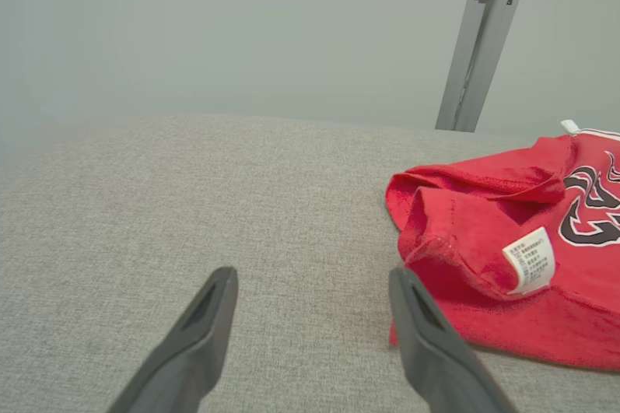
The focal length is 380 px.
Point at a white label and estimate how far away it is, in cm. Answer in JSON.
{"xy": [528, 253], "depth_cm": 17.7}
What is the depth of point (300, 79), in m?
0.678
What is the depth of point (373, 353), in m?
0.188
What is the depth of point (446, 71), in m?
0.658
